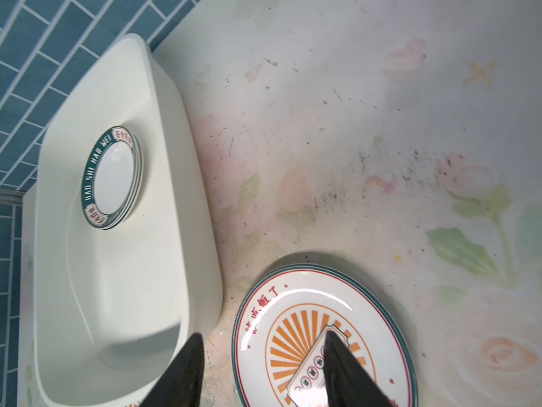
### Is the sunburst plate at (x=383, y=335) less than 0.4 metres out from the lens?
yes

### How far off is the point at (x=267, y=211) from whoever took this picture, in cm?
roughly 29.0 centimetres

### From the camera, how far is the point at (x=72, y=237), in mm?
roughly 418 millimetres

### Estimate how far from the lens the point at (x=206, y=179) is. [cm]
roughly 34.1 centimetres

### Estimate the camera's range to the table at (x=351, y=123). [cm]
roughly 26.7 centimetres

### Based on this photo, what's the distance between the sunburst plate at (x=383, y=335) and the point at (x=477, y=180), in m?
roughly 0.151 metres

